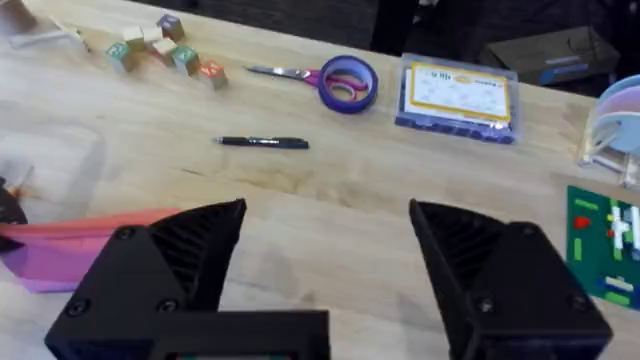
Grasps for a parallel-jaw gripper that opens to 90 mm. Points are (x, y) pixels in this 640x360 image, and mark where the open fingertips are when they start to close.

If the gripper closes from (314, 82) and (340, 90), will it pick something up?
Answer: Yes

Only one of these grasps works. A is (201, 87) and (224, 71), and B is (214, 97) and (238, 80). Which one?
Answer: A

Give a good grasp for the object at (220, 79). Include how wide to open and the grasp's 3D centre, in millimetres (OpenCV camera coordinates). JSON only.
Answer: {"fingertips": [[196, 85], [231, 75]], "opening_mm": 59, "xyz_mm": [-182, -155, 602]}

